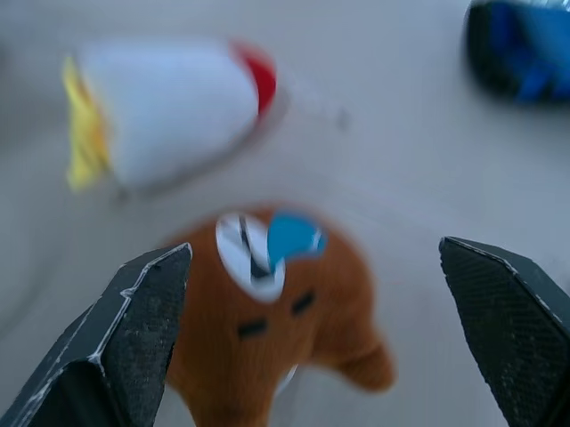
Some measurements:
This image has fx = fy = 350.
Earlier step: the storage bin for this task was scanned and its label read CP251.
Give the depth of the point at (90, 324) relative to the camera. Answer in cm. Return JSON.
Answer:
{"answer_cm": 6}
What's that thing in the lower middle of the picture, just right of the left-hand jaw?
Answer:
A brown plush animal
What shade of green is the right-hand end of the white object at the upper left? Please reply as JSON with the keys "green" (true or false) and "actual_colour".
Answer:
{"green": false, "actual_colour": "red"}
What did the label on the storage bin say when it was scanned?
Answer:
The storage bin's label read CP251.
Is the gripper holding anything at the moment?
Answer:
No, its two jaws are apart and nothing appears to be held between them.
If I'm looking through this camera, how far away is the brown plush animal @ (280, 312)? Answer in cm. Return JSON.
Answer:
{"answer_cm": 12}
